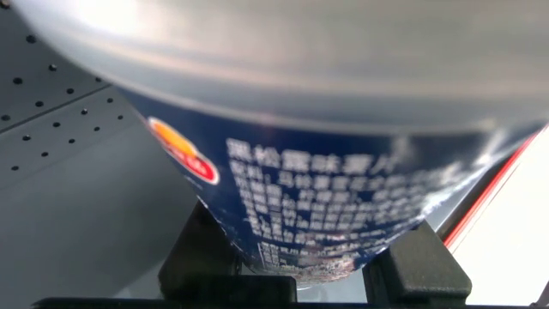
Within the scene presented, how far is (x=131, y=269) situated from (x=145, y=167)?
9.5 cm

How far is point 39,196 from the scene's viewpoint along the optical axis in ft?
0.80

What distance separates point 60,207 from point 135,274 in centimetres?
9.5

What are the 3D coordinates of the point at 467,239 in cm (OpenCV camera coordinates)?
(18.1, 7.8, 26.1)

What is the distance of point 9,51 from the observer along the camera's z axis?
0.654 ft

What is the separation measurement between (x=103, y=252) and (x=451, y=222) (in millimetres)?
306

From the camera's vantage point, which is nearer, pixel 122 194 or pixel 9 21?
pixel 9 21

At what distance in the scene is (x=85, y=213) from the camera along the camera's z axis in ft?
0.79

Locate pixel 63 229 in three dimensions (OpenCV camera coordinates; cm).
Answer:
(-17.7, 6.0, 23.0)

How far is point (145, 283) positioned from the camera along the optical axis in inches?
8.30

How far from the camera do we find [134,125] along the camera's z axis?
0.29 meters

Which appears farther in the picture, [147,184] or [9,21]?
[147,184]

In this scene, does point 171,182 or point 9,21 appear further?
point 171,182

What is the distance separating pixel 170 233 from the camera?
9.26 inches

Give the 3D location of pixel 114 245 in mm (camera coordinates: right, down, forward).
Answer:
(-132, 72, 226)

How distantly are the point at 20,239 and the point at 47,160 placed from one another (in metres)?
0.07

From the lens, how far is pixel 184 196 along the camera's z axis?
255 mm

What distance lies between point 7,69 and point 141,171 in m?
0.12

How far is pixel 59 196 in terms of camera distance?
244 millimetres

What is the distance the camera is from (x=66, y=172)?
0.845 ft

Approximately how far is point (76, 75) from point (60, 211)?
0.386ft
